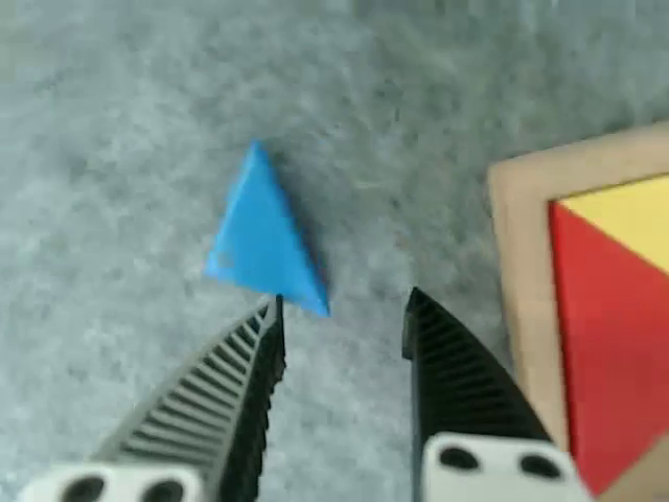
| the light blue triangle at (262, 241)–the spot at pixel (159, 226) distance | 3.0 centimetres |
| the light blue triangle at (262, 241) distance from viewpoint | 11.4 centimetres |
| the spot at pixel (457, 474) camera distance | 7.0 centimetres |
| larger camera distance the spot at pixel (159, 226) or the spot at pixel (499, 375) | The spot at pixel (159, 226) |
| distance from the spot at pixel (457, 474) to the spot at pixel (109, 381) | 10.7 centimetres |
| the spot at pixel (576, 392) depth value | 12.8 centimetres |
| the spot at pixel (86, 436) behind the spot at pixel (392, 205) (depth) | 2.5 centimetres |
